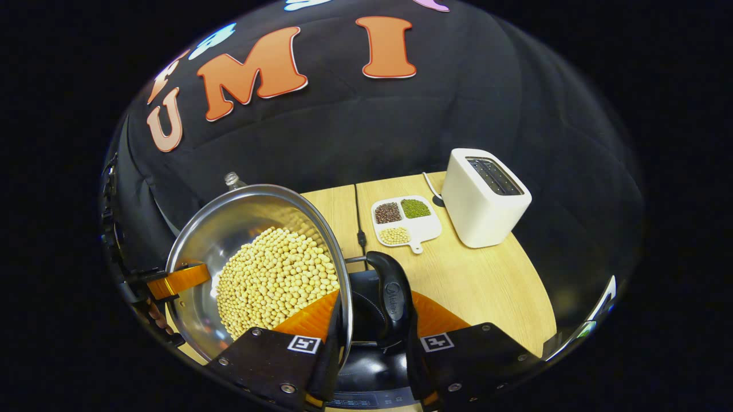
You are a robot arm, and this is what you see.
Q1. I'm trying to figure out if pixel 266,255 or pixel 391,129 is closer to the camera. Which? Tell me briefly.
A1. Should be pixel 266,255.

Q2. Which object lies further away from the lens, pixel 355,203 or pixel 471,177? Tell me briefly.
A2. That's pixel 355,203.

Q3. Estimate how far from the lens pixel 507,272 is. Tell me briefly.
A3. The camera is 28.7 cm from pixel 507,272.

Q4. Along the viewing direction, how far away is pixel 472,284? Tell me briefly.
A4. That's 29.0 cm.

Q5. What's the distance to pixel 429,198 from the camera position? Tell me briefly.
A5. 49.5 cm from the camera.

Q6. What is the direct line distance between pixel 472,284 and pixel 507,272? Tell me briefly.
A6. approx 9.3 cm

